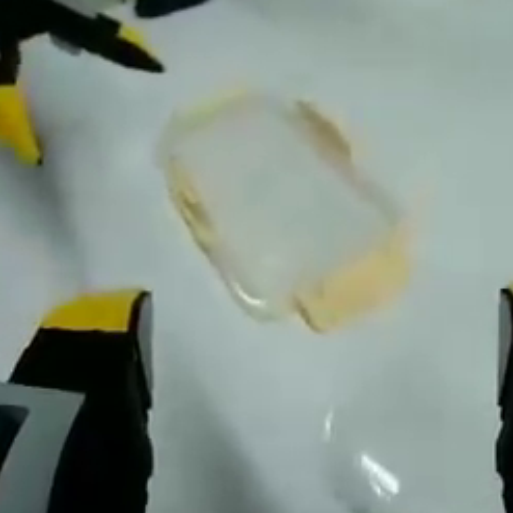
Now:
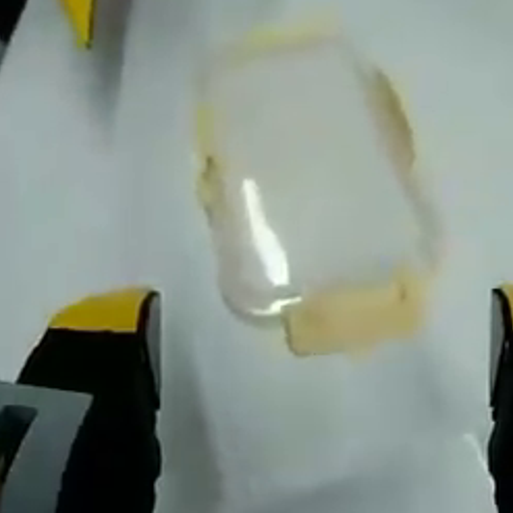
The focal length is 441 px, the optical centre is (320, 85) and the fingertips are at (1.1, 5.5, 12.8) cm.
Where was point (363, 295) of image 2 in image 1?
[354, 266]
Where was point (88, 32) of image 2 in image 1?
[37, 149]
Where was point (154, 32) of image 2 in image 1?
[101, 132]
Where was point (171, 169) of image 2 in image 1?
[162, 227]
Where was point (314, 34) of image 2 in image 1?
[240, 96]
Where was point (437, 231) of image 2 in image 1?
[400, 212]
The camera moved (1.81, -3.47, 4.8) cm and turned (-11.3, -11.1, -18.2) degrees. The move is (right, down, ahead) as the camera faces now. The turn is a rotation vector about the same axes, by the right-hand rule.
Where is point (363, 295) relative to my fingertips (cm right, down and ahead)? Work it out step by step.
Match in image 1: (354, 266)
Lens distortion: large, but it mostly cancels out here
Without the rotation = (354, 266) rotated by (11.3, 11.1, 18.2) degrees = (393, 189)
Shift in y = 189 - 295 = -106 px
Pixels from centre = 189 - 85 = 104 px
Depth = (focal length * move down - pixels from centre * move ahead) / shift = (441 * (-3.47) - 104 * 4.8) / (-106) = (-1530.27 - 499.2) / (-106) = -2029.47 / (-106) = 19.1 cm
Right of the camera ≈ 2.0 cm
Down from the camera ≈ 9.9 cm
Offset = (right, down, depth) - fingertips = (2.0, 9.9, 19.1) - (1.1, 5.5, 12.8) = (0.9, 4.4, 6.3) cm
Would the fingertips close on that exact spot? no
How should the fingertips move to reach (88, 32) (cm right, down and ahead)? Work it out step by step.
Match in image 1: (37, 149)
Lens distortion: too large to triangulate
Depth by eye ≈ 19.7 cm
Right of the camera ≈ -11.6 cm
Down from the camera ≈ -2.7 cm
Offset = (right, down, depth) - fingertips = (-11.6, -2.7, 19.7) - (1.1, 5.5, 12.8) = (-12.7, -8.2, 6.9) cm
Would the fingertips close on that exact spot? no
